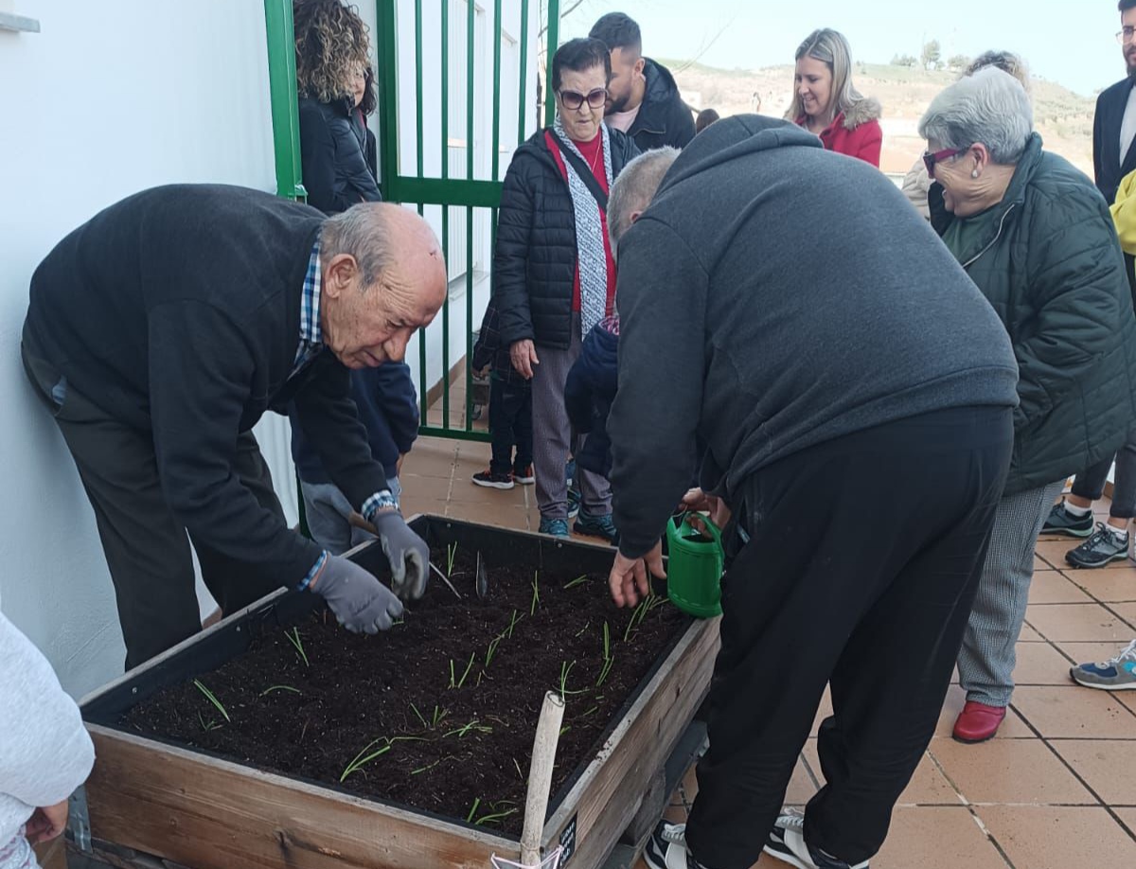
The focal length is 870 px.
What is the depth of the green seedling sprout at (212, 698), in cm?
187.5
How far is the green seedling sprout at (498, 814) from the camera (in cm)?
159.2
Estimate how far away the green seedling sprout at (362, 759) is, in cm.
172.0
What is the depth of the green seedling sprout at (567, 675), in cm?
205.9
